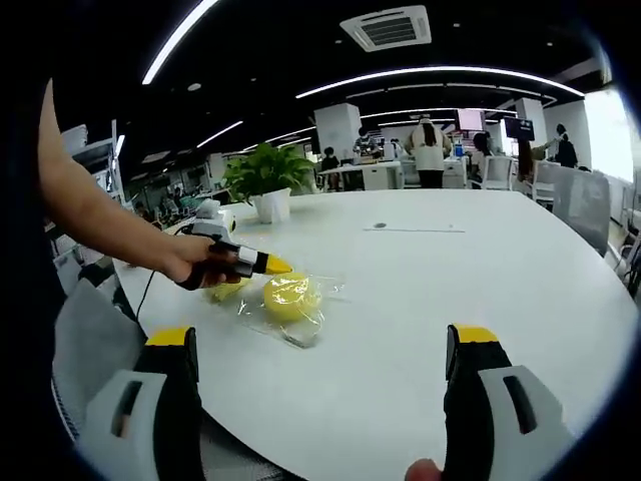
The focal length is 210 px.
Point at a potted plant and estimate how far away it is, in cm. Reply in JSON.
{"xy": [263, 177], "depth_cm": 73.8}
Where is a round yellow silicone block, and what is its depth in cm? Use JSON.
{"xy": [292, 300], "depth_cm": 29.3}
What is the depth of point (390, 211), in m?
0.73
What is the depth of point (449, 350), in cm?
8.2
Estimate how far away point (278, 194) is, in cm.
81.0
